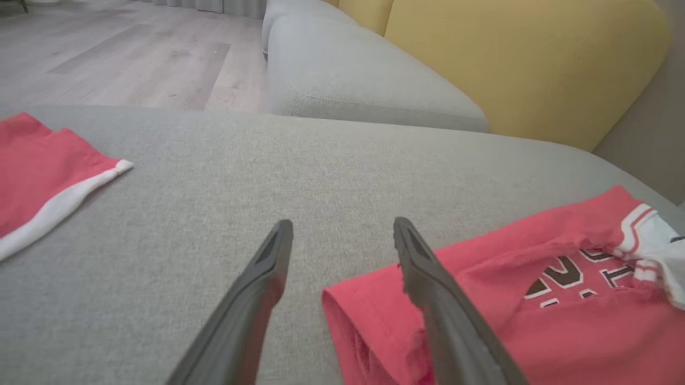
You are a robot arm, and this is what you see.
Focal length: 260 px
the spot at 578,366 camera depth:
6.0 inches
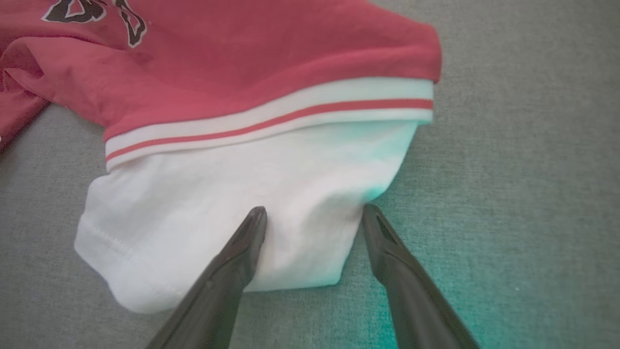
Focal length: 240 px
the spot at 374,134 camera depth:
4.0 inches
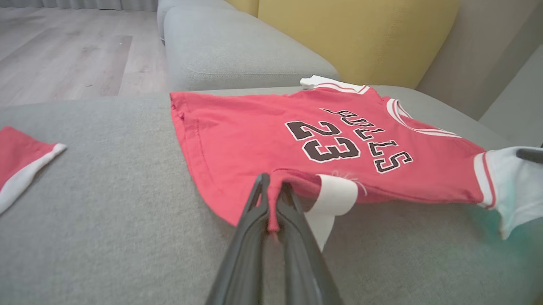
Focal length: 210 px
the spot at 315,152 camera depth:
10.4 inches
